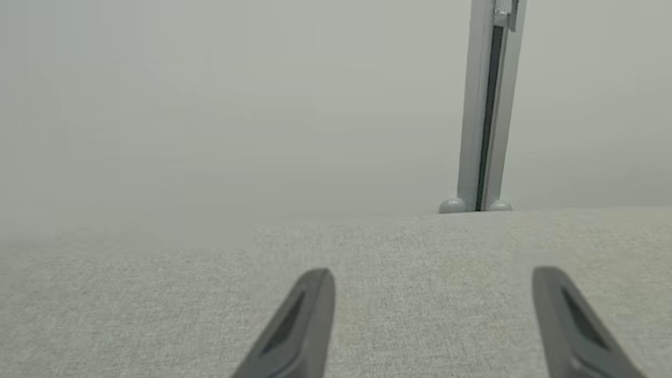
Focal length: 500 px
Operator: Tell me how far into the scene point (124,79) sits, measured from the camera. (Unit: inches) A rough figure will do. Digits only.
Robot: 25
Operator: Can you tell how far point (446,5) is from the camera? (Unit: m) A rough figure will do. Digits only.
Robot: 0.60
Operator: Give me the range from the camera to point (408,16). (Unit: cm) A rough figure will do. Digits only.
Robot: 61
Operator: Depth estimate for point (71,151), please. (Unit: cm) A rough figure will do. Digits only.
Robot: 68
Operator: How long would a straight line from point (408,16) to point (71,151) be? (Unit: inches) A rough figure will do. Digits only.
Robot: 17
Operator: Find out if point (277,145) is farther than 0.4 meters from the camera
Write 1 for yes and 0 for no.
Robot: 1
